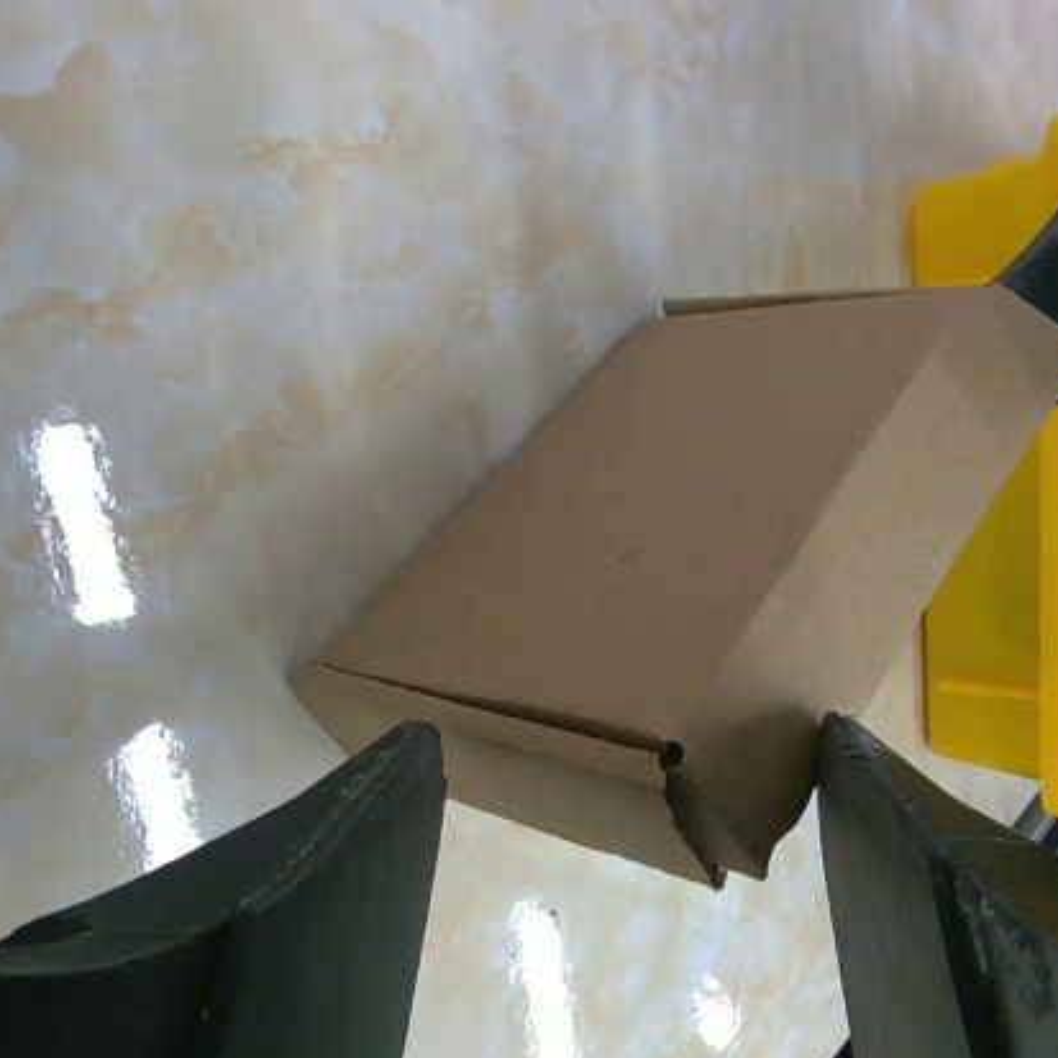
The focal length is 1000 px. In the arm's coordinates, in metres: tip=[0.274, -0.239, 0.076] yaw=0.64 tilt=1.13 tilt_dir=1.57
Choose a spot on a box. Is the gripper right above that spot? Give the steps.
Box: at (703, 562)
Going straight down, the gripper lands at: (623, 745)
Error right in the picture ≈ 0.015 m
Error up in the picture ≈ 0.028 m
Picture right, in the arm's axes = (cos(yaw), sin(yaw)) = (cos(0.64), sin(0.64)) = (0.802, 0.597)
Picture up, in the arm's axes = (-sin(yaw), cos(yaw)) = (-0.597, 0.802)
Move = error right · picture right + error up · picture up = 0.015 · (0.802, 0.597) + 0.028 · (-0.597, 0.802) = (-0.005, 0.031) m
Goal = tip + move = (0.274, -0.239) + (-0.005, 0.031) = (0.269, -0.208) m
Length of the move = √((-0.005)² + 0.031²) = 0.031 m
Lined up (within 0.02 m)? 0.031 ≥ 0.02, so no
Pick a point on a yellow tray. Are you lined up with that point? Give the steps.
Yellow tray: at (1005, 613)
Going straight down, the gripper lands at: (623, 745)
Error right in the picture ≈ 0.259 m
Error up in the picture ≈ 0.007 m
Picture right, in the arm's axes = (cos(yaw), sin(yaw)) = (cos(0.64), sin(0.64)) = (0.802, 0.597)
Picture up, in the arm's axes = (-sin(yaw), cos(yaw)) = (-0.597, 0.802)
Move = error right · picture right + error up · picture up = 0.259 · (0.802, 0.597) + 0.007 · (-0.597, 0.802) = (0.204, 0.160) m
Goal = tip + move = (0.274, -0.239) + (0.204, 0.160) = (0.478, -0.079) m
Length of the move = √(0.204² + 0.160²) = 0.259 m
Lined up (within 0.02 m)? 0.259 ≥ 0.02, so no
